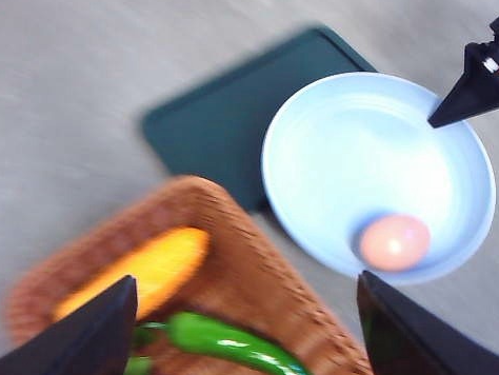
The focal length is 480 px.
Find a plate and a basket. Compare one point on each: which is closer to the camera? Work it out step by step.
Plate: pixel (354, 155), depth ≈ 49.3 cm
Basket: pixel (244, 285), depth ≈ 42.4 cm
Compare the depths: 42.4 < 49.3
Closer: basket
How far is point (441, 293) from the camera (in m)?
0.446
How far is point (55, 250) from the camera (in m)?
0.458
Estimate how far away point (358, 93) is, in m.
0.510
